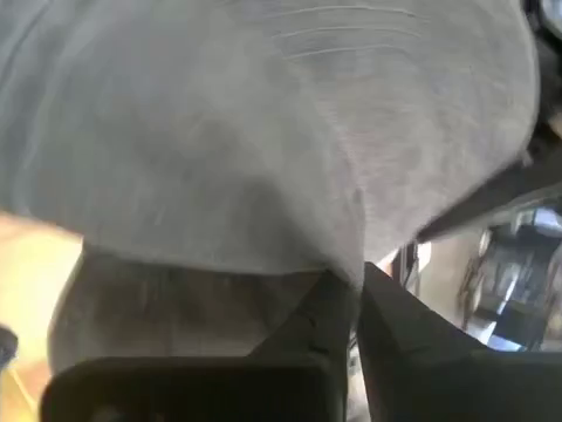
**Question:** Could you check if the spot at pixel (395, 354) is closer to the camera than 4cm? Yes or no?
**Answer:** no

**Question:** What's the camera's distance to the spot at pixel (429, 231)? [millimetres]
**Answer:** It's roughly 147mm from the lens.

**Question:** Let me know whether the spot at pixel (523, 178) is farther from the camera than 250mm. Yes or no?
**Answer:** no

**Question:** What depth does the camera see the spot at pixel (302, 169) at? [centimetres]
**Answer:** It's 10.6cm away.

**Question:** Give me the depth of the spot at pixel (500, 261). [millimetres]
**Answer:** It's about 3889mm away.

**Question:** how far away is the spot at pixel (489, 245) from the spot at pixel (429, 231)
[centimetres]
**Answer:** They're about 453.0cm apart.

